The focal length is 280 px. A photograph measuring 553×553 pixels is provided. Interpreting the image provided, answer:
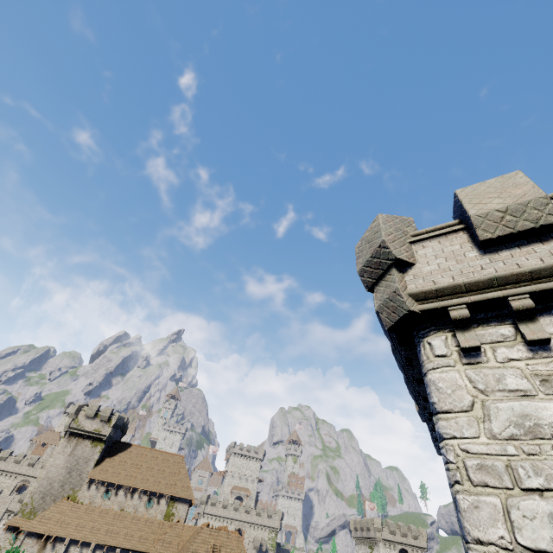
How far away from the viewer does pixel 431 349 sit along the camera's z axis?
568 cm

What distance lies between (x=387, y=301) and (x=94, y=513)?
5000 cm

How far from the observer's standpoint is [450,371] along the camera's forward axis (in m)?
5.19

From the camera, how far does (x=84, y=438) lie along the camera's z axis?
42094 mm

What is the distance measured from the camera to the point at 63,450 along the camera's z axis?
133ft

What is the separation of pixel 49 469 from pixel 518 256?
5679cm

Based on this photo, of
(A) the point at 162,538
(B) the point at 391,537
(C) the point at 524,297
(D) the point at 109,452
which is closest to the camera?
(C) the point at 524,297

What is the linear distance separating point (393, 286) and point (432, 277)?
833 mm

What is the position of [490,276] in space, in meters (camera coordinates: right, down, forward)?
(4.27, 0.01, 5.52)

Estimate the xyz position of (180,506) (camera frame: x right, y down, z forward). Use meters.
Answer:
(-14.10, 33.70, 40.47)

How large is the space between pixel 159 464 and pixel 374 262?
52435mm

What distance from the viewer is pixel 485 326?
5.46 meters

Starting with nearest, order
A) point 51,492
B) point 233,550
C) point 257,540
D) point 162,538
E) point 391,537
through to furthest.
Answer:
point 233,550 < point 162,538 < point 51,492 < point 391,537 < point 257,540

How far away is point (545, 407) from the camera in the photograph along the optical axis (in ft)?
14.0

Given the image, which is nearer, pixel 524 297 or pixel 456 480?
pixel 456 480

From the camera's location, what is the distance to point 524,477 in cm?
387

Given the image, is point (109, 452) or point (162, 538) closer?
point (162, 538)

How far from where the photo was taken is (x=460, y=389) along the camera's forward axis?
4.93 meters

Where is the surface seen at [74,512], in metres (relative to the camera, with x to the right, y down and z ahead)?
(-25.95, 30.39, 35.56)

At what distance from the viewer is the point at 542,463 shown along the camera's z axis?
3.88m

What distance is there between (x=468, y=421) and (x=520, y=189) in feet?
16.5

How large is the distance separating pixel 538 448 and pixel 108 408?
54.5m

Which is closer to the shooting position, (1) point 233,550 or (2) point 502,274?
(2) point 502,274
